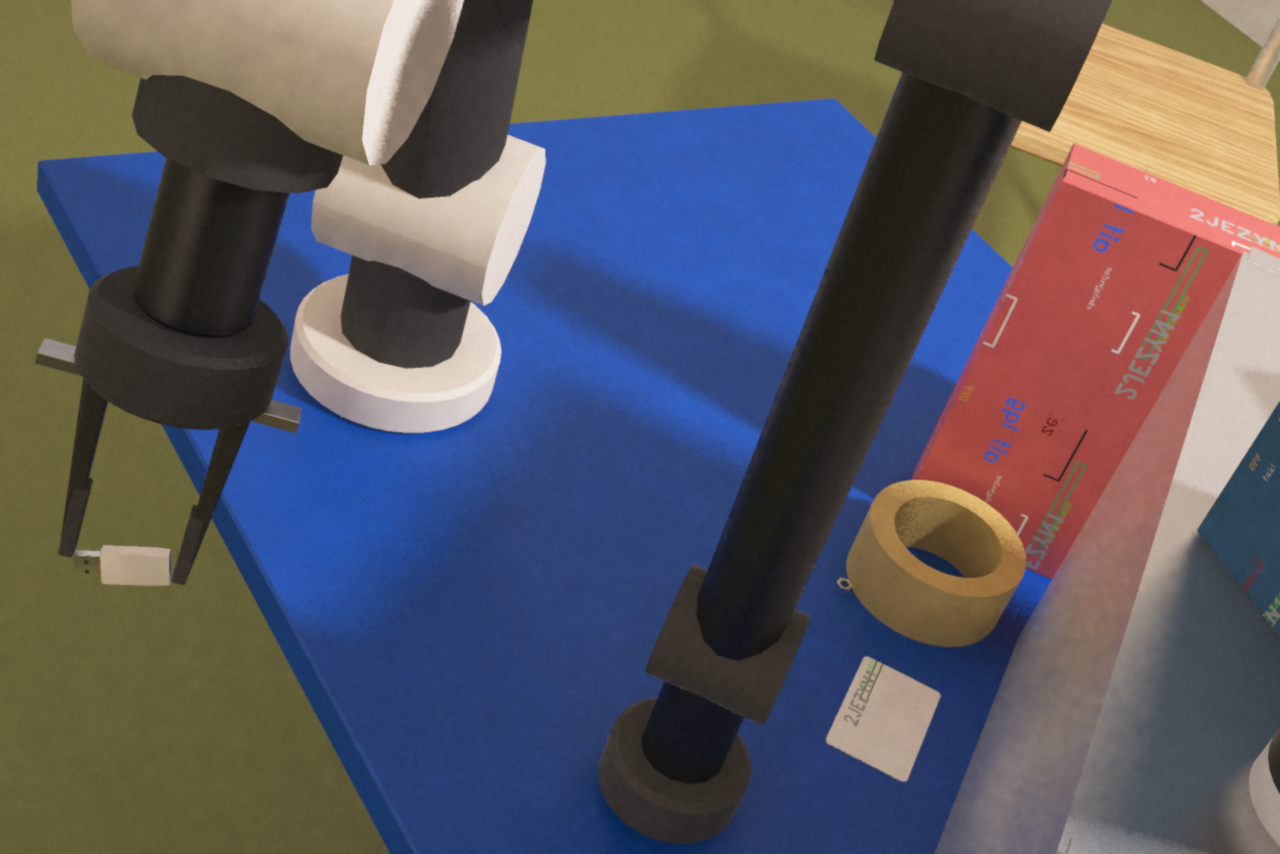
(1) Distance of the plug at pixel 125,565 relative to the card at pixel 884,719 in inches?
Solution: 19.6 inches
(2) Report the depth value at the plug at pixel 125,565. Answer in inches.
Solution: 31.0 inches
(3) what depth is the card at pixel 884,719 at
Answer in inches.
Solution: 42.4 inches
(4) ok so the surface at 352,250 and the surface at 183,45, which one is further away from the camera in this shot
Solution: the surface at 352,250
